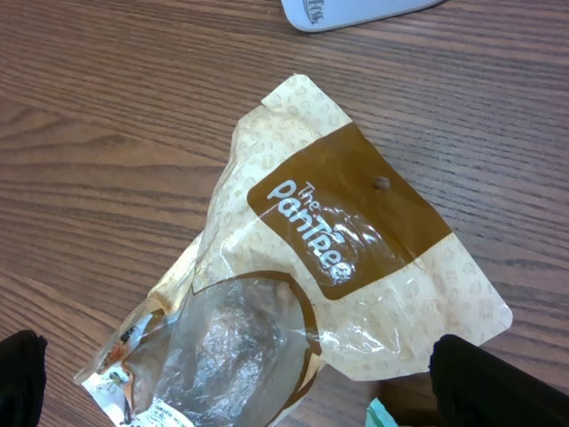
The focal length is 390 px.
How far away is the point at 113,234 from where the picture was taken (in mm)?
250

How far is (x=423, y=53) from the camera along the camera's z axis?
0.214 metres

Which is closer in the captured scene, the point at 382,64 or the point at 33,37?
the point at 382,64

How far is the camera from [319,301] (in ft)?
0.586

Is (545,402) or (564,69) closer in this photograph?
(545,402)

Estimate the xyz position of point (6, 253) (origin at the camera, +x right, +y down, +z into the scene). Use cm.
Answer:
(-20.8, 3.0, 26.8)

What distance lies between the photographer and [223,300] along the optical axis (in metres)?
0.180

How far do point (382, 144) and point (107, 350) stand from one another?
20.2 cm

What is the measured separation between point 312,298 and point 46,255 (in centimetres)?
20.1

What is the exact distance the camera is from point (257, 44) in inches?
9.18

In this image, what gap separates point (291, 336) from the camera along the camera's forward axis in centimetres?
17.9

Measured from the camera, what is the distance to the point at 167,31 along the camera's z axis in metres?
0.246

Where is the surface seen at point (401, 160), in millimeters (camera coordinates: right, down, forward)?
(63, -29, 215)

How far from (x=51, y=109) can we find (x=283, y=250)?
0.691 feet

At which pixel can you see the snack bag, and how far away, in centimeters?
[334, 237], 17.2 centimeters

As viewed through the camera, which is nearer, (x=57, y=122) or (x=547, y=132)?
(x=547, y=132)

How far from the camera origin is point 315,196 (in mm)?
172

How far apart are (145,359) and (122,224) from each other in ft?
0.301
